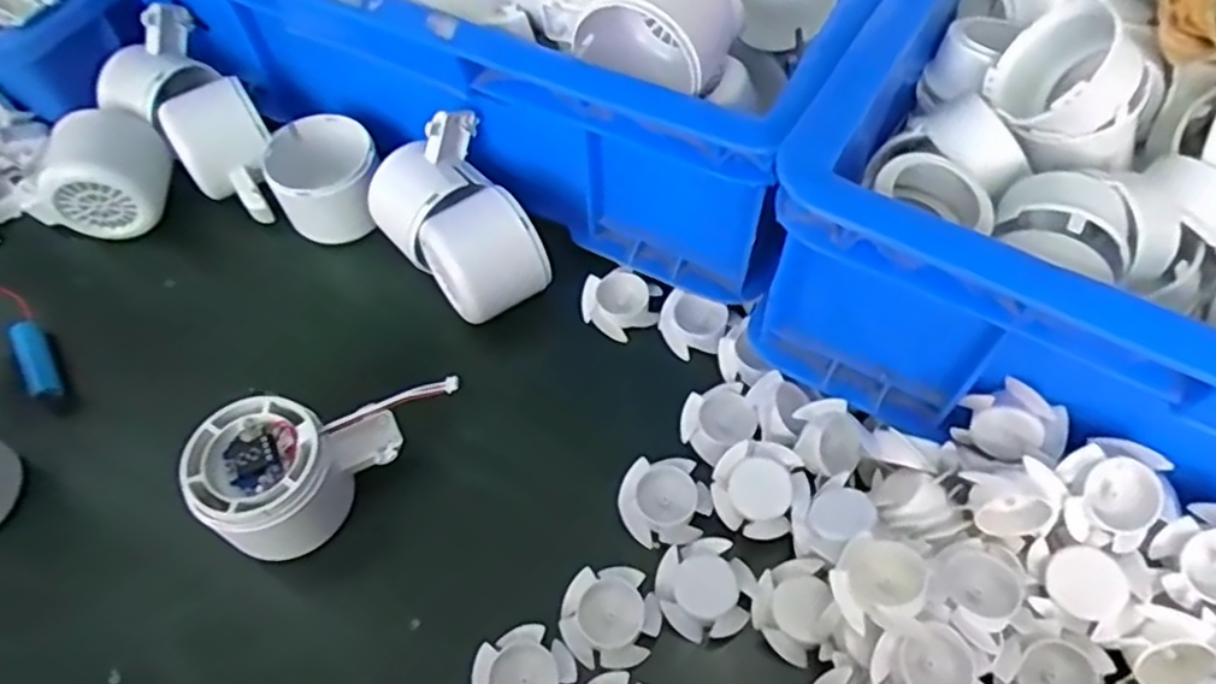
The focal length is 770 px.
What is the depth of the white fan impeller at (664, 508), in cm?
34.8
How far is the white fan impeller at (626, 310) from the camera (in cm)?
40.9
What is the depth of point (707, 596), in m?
0.323
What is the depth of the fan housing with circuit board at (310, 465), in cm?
34.2
